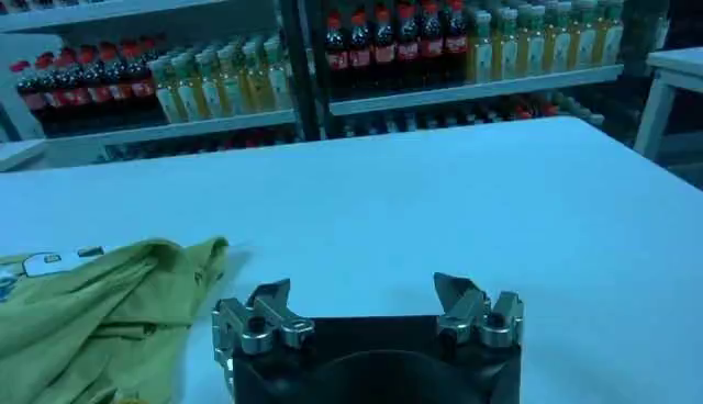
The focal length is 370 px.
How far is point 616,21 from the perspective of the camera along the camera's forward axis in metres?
0.995

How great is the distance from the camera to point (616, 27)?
38.76 inches

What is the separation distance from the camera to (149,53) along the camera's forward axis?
3.609 feet

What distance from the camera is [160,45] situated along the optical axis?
127.7 centimetres

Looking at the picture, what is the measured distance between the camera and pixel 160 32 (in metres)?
1.267

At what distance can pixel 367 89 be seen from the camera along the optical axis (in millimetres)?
1063
